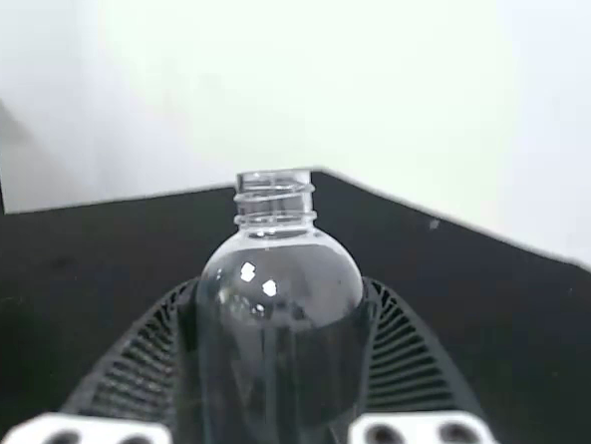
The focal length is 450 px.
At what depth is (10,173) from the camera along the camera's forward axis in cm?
151.5

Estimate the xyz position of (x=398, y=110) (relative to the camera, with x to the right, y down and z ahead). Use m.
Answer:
(0.104, -0.114, 0.462)

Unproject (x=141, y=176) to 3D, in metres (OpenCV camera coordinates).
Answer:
(-0.335, -0.099, 0.971)

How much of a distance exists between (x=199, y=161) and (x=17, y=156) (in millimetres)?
1045

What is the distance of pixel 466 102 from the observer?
1.349 ft

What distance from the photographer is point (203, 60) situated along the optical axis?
0.673 meters

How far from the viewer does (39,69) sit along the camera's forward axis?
1.246 m

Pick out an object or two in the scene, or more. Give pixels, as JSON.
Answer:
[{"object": "held bottle", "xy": [274, 257]}]

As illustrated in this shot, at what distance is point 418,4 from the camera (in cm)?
41.6

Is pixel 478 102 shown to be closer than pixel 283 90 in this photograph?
Yes

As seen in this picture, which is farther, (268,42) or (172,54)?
(172,54)

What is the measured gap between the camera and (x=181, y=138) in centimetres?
78.8

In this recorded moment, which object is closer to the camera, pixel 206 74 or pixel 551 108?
pixel 551 108

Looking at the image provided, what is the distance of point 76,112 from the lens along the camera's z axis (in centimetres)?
117.1

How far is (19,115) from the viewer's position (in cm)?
141.7

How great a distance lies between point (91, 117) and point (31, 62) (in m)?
0.352

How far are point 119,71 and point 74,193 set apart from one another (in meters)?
0.609
